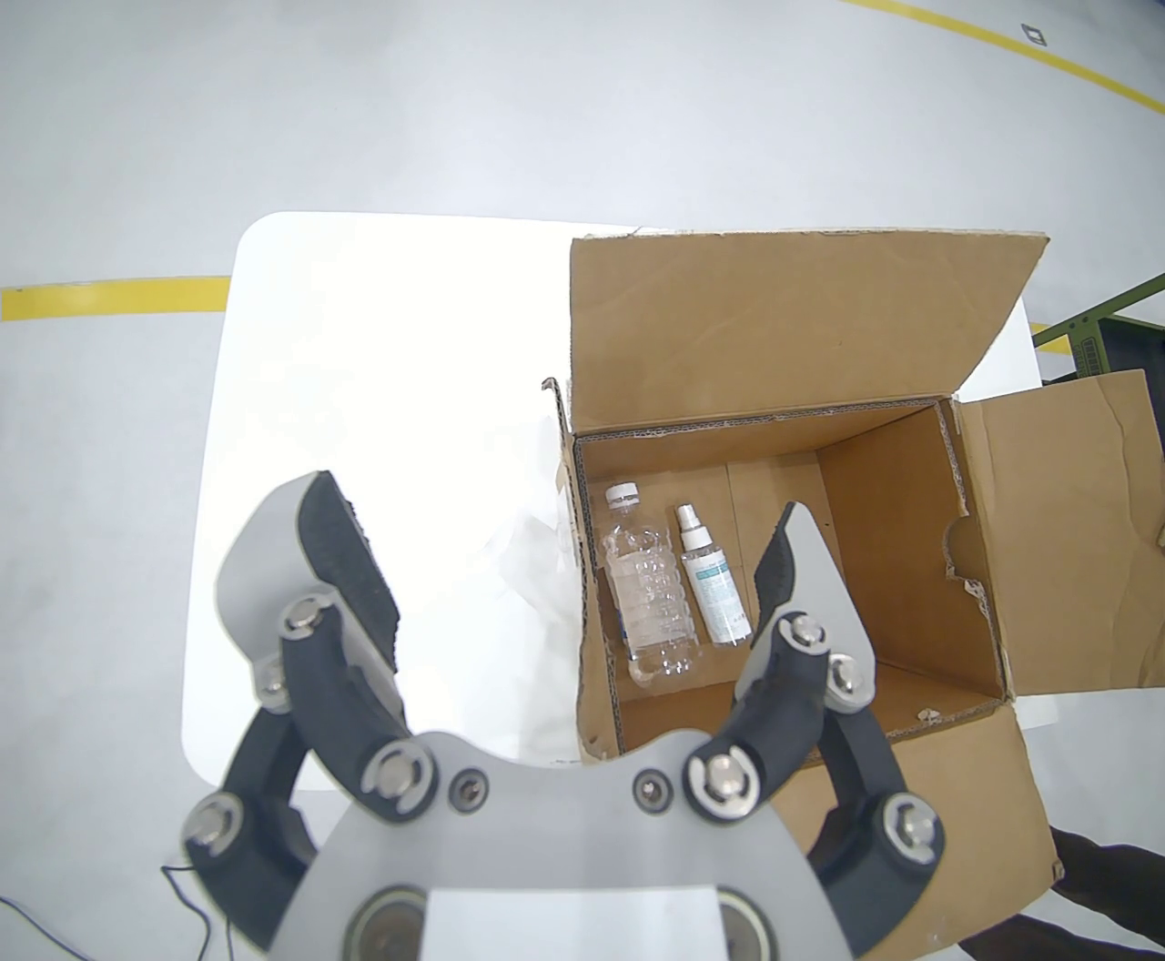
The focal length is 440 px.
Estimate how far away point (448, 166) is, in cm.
119.4
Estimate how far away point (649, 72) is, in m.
1.329
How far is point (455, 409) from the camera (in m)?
0.454
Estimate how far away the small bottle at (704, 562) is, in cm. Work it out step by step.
True size ≈ 13.9 cm
Endpoints: (683, 504), (734, 644)
Size in the image = √((734 - 683)² + (644 - 504)²) = 149 px
Depth = focal length × true size / size in the image = 440 × 13.9 / 149 = 41.0 cm
